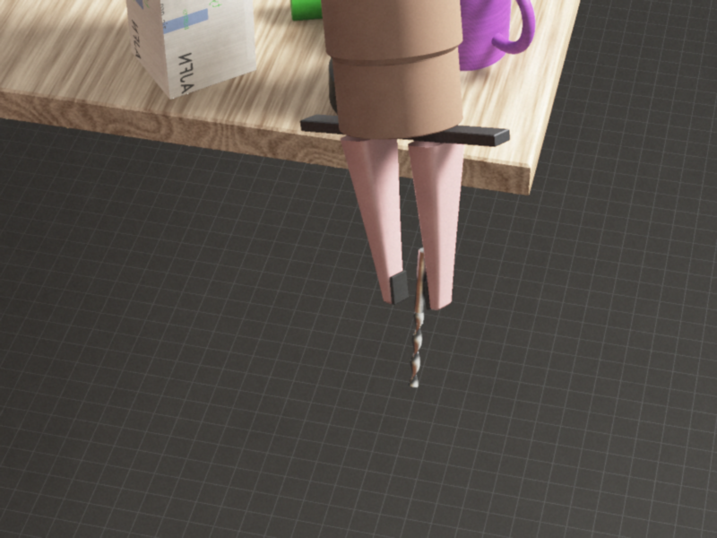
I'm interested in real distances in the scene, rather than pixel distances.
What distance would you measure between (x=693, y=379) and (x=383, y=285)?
1.34 m

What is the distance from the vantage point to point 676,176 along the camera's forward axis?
250.3 cm

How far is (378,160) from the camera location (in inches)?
36.40

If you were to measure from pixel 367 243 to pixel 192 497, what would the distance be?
18.50 inches

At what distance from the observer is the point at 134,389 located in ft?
7.29

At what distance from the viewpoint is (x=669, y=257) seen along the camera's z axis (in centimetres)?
238.5

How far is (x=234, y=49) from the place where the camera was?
139.2 centimetres

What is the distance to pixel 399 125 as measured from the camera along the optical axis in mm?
885

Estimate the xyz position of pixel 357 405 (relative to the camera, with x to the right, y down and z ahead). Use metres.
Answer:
(-0.002, 0.162, 2.201)

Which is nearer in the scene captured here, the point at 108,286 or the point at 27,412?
the point at 27,412

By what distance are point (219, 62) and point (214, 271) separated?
998 mm

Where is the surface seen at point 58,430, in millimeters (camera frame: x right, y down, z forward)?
(-352, 190, 2176)

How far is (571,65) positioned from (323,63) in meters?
1.31

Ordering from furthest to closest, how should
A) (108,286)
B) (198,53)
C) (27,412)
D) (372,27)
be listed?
(108,286), (27,412), (198,53), (372,27)

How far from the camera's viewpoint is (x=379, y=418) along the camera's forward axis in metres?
2.19

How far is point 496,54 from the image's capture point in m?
1.41

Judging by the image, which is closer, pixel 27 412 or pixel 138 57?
pixel 138 57

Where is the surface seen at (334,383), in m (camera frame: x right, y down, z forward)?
(-0.029, 0.137, 2.228)

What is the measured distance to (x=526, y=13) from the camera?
1356 millimetres

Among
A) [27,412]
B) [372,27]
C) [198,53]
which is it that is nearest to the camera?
[372,27]

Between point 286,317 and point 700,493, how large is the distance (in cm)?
55.7

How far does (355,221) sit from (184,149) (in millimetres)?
280

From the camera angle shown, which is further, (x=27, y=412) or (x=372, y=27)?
(x=27, y=412)
